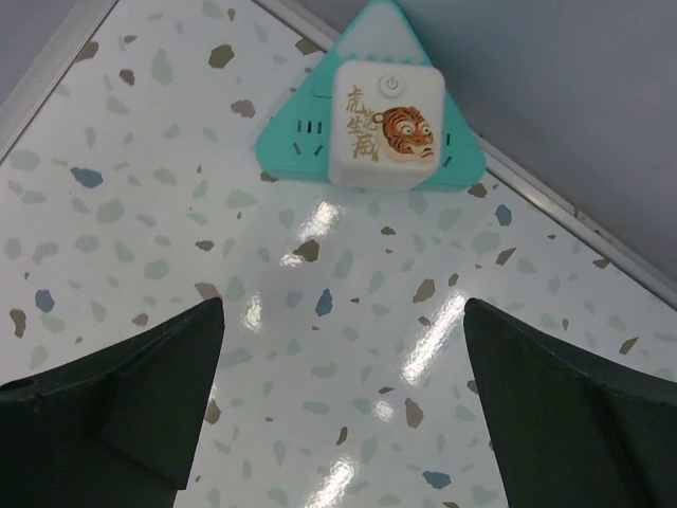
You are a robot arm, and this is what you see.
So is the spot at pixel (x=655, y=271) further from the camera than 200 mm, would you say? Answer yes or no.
yes
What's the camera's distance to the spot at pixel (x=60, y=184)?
281 mm
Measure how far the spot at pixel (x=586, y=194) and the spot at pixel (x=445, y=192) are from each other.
109 mm
